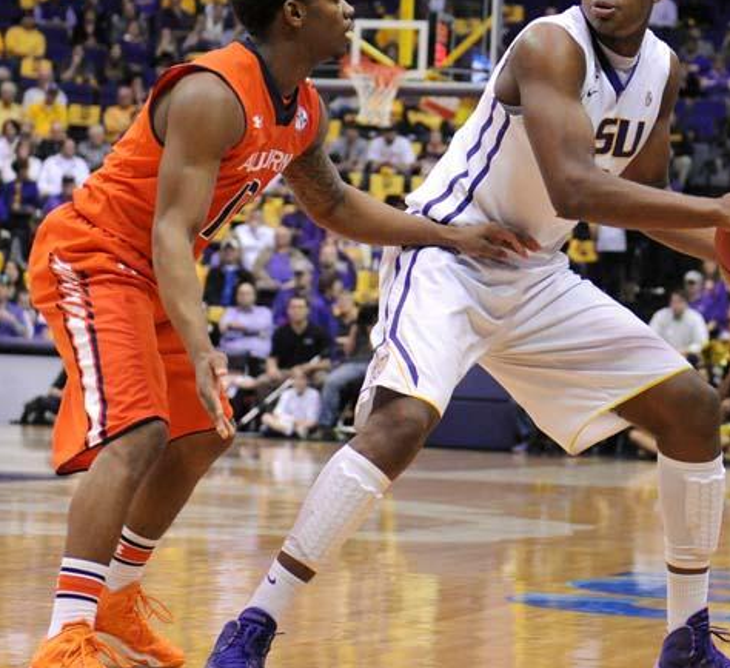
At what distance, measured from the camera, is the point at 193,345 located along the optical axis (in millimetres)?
4029

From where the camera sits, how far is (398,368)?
425 cm

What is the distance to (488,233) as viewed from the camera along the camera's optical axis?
452 centimetres

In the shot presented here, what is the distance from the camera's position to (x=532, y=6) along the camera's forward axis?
75.9 feet

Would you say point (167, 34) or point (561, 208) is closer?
point (561, 208)

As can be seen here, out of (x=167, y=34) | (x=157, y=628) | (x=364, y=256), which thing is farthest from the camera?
(x=167, y=34)

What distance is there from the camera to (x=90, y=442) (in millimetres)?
4129

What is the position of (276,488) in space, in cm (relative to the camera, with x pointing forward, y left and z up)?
(1040, 51, -89)

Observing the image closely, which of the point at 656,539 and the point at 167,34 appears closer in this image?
the point at 656,539

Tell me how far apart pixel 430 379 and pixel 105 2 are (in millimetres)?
19283

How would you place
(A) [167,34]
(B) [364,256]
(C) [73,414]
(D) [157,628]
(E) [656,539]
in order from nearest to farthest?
(C) [73,414] → (D) [157,628] → (E) [656,539] → (B) [364,256] → (A) [167,34]

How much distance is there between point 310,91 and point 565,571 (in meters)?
2.89

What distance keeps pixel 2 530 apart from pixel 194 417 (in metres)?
3.31

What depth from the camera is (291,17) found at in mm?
4374

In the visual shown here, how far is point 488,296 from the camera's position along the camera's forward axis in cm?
450

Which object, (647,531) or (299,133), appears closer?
(299,133)

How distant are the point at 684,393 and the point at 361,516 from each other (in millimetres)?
878

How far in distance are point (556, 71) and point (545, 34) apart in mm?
113

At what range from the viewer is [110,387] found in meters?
4.15

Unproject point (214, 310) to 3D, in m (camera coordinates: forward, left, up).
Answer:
(16.78, 1.39, 0.22)

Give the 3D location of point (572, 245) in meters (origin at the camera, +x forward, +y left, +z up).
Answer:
(17.11, -1.97, 0.84)

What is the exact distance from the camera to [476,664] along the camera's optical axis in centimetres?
471

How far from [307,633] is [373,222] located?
4.09ft
